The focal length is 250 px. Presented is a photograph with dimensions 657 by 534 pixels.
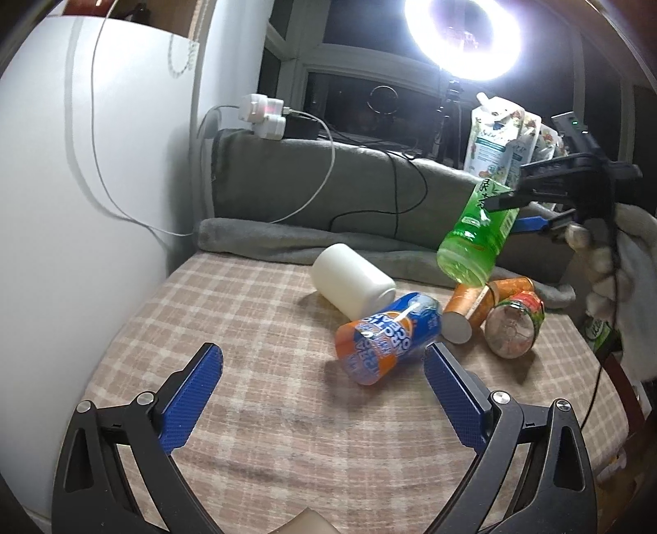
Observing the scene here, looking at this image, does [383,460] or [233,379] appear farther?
[233,379]

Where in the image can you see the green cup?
(476, 234)

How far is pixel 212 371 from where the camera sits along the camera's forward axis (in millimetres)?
96

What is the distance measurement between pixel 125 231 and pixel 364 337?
13.33 inches

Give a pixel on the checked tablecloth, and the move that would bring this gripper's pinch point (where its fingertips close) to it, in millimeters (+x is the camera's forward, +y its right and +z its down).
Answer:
(255, 415), offset (60, -60, 89)

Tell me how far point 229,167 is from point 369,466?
461 millimetres

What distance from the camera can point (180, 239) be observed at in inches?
16.61

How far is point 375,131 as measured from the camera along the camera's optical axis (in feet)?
3.345

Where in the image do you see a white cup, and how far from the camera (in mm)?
(351, 279), 291 mm

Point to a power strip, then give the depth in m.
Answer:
(263, 115), 0.336 m

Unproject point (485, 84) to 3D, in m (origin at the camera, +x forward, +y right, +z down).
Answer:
(0.353, 0.358, -0.419)

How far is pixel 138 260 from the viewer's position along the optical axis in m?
0.310

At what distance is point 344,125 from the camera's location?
1.015m

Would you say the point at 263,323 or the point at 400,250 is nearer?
the point at 263,323

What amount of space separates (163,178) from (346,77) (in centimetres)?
97.4

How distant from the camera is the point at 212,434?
0.540ft

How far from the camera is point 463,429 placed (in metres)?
0.066

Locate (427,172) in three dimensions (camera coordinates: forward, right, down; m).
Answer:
(0.367, 0.169, -0.165)

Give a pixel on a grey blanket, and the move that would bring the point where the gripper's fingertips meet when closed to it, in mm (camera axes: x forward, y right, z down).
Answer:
(328, 192), offset (273, 8, -168)

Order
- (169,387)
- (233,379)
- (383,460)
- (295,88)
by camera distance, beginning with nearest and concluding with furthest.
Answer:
(169,387) < (383,460) < (233,379) < (295,88)

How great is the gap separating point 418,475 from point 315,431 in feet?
0.333

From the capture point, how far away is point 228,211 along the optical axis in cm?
43.4
